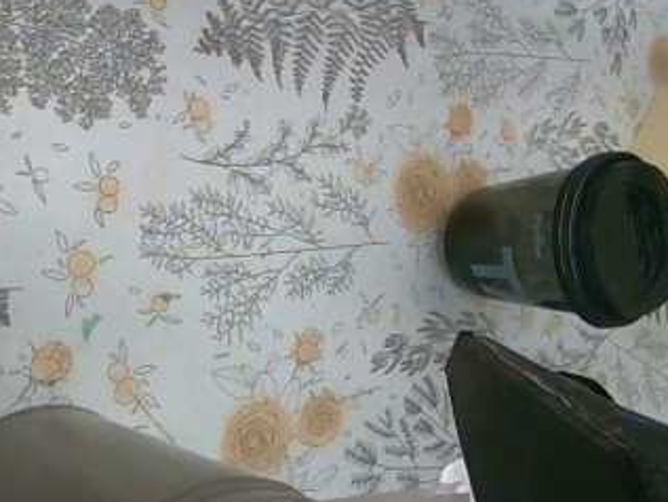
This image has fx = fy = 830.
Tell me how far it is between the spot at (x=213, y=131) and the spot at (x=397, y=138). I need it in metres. 0.122 metres
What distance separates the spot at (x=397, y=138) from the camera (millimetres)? Its depth is about 473 millimetres.
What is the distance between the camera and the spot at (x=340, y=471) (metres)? Depth: 0.444 metres.
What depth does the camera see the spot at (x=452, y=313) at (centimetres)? 50.2 centimetres.
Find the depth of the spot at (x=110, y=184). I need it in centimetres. Around 35.7 centimetres.
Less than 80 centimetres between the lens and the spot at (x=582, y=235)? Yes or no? Yes.
